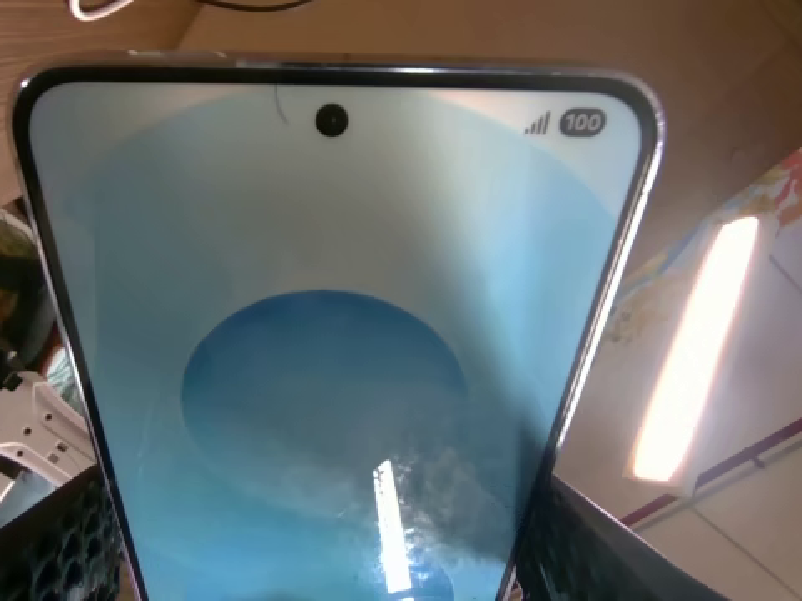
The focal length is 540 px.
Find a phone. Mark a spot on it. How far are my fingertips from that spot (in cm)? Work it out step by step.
Where the fingertips would meet: pixel (316, 493), depth ~ 9.5 cm
Phone: pixel (333, 231), depth ~ 7.0 cm
Forward = object depth - fingertip depth = 7.0 - 9.5 = -2.5 cm
Right of the fingertips ~ 0.2 cm
Down from the fingertips ~ -4.3 cm
Straight-line distance = sqrt(forward**2 + right**2 + down**2) = sqrt((-2.5)**2 + 0.2**2 + (-4.3)**2) = 5.0 cm
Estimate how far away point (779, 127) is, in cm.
71.6
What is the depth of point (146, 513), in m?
0.094
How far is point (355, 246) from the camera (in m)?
0.071
